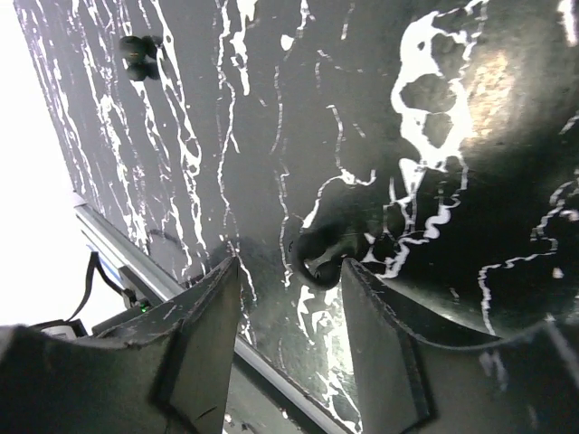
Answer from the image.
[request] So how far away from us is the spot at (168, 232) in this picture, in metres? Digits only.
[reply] 0.302
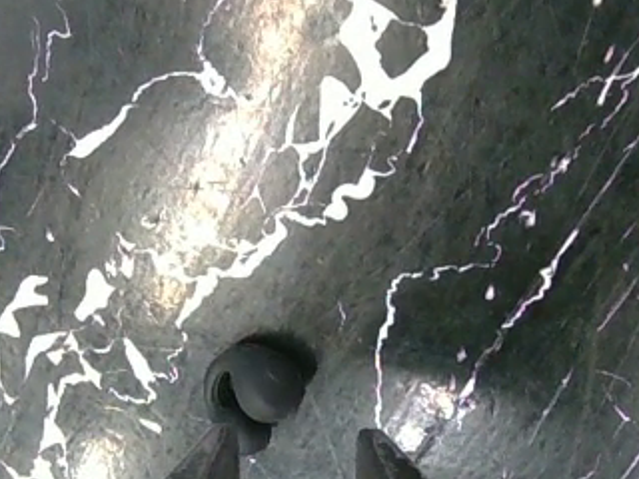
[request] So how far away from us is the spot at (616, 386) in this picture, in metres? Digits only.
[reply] 0.160
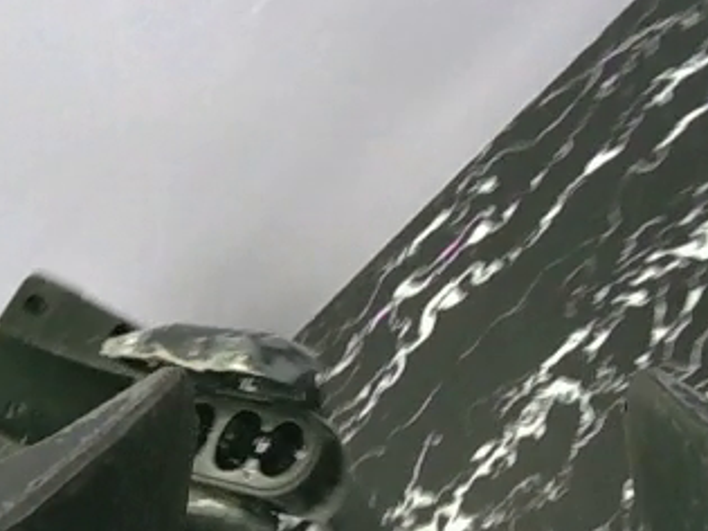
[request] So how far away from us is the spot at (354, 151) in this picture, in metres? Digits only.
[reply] 0.763
